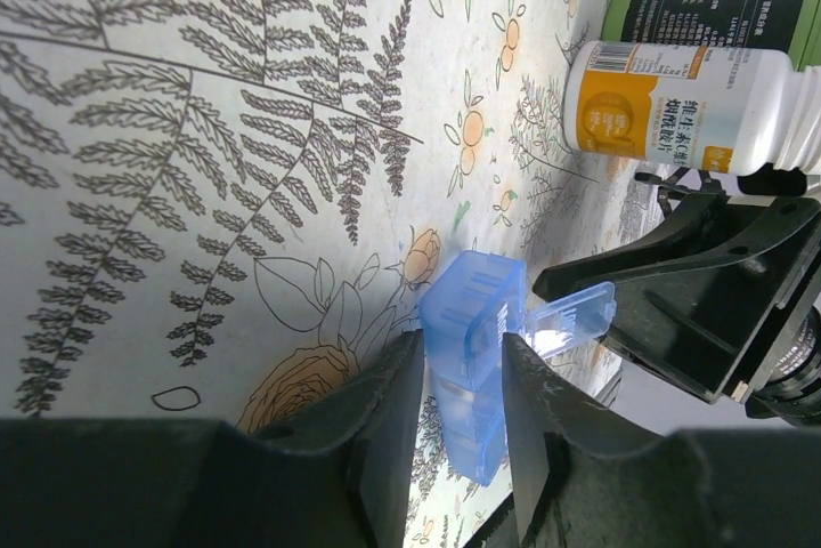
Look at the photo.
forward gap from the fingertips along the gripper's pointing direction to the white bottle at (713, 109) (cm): 9.2
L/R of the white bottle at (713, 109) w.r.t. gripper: right
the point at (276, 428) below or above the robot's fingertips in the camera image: below
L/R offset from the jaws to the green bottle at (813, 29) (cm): right 14.8
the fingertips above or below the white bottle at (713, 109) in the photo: below
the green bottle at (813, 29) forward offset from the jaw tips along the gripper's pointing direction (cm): 13.0
